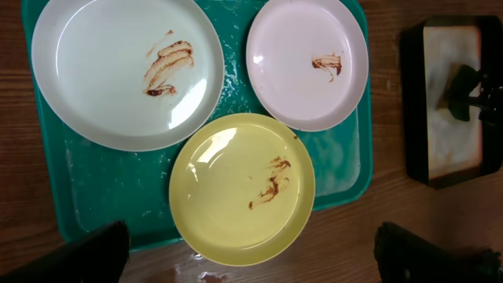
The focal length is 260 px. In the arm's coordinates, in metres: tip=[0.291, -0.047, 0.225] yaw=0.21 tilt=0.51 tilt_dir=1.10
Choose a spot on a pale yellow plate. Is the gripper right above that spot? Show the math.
Pale yellow plate: pixel (241, 183)
Going straight down, the gripper lands at: (190, 159)
Error right in the image ≈ 0.064 m
Error up in the image ≈ -0.033 m
Image right, in the arm's axes = (cos(yaw), sin(yaw)) = (cos(0.21), sin(0.21)) = (0.978, 0.208)
Image up, in the arm's axes = (-sin(yaw), cos(yaw)) = (-0.208, 0.978)
Move = error right * image right + error up * image up = 0.064 * (0.978, 0.208) + (-0.033) * (-0.208, 0.978) = (0.069, -0.019) m
Goal = tip + move = (0.291, -0.047) + (0.069, -0.019) = (0.360, -0.066) m
Distance to move = sqrt(0.069^2 + (-0.019)^2) = 0.072 m
Lined up (within 0.02 m)? 0.072 >= 0.02, so no
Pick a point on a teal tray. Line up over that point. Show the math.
Teal tray: pixel (108, 181)
Going straight down, the gripper lands at: (190, 159)
Error right in the image ≈ -0.088 m
Error up in the image ≈ -0.022 m
Image right, in the arm's axes = (cos(yaw), sin(yaw)) = (cos(0.21), sin(0.21)) = (0.978, 0.208)
Image up, in the arm's axes = (-sin(yaw), cos(yaw)) = (-0.208, 0.978)
Move = error right * image right + error up * image up = -0.088 * (0.978, 0.208) + (-0.022) * (-0.208, 0.978) = (-0.081, -0.040) m
Goal = tip + move = (0.291, -0.047) + (-0.081, -0.040) = (0.210, -0.087) m
Distance to move = sqrt((-0.081)^2 + (-0.040)^2) = 0.090 m
Lined up before moving (within 0.02 m)? 0.090 >= 0.02, so no
